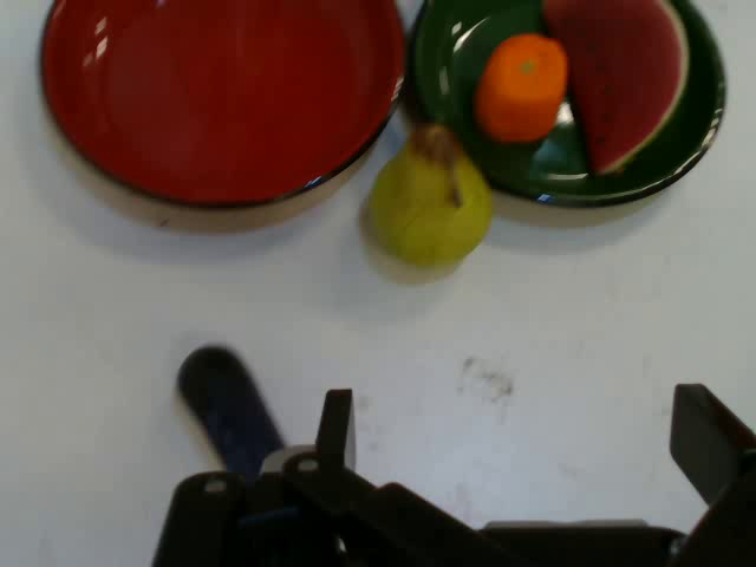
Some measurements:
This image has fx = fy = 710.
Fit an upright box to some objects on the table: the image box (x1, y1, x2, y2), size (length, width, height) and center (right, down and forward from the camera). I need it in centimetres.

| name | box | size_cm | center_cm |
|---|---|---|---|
| green pear | [369, 125, 491, 267] | [7.2, 5.8, 9.0] | [3.0, -4.3, 44.0] |

